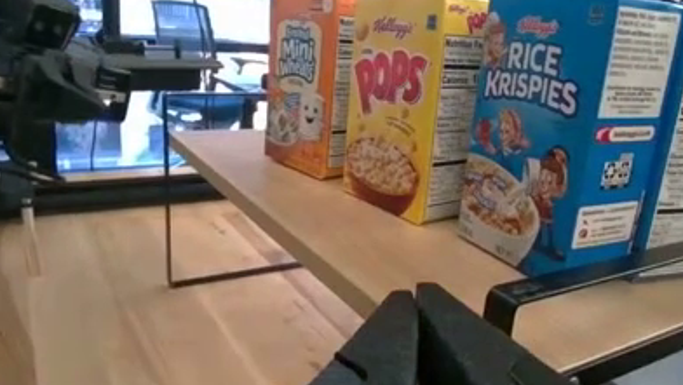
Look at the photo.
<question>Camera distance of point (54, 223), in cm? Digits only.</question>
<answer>67</answer>
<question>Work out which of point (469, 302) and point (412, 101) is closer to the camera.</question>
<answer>point (469, 302)</answer>
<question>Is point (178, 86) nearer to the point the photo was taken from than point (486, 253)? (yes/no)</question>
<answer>no</answer>
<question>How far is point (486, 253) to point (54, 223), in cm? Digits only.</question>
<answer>57</answer>
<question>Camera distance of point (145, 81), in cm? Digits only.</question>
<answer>116</answer>
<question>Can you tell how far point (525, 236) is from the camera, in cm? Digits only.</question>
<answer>25</answer>
